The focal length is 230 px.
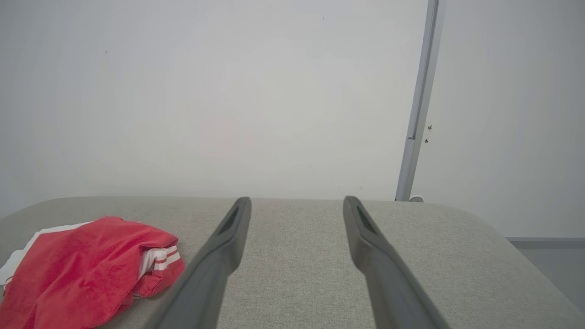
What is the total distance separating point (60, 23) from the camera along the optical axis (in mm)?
540

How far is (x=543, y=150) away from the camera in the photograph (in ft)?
2.137

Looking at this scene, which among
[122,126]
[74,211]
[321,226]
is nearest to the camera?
[321,226]

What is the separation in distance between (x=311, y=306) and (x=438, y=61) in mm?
636

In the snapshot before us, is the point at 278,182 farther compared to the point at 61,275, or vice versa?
the point at 278,182

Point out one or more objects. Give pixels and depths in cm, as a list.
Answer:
- garment (86, 270): 25.4 cm

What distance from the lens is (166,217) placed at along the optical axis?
442 mm

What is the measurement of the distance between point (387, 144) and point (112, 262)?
0.612 m

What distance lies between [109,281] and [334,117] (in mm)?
535

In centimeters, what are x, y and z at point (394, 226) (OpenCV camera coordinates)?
(18.6, 11.3, 40.9)

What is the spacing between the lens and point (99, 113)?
2.023 ft

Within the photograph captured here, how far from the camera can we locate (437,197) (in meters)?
0.718

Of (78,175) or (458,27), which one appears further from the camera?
(78,175)

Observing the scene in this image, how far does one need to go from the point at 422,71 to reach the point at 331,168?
33.7cm

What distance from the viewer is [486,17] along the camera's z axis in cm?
53.7

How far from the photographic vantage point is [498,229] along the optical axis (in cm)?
75.4

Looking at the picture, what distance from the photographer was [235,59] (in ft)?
1.824

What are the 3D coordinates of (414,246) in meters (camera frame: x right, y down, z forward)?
(0.198, 0.132, 0.361)
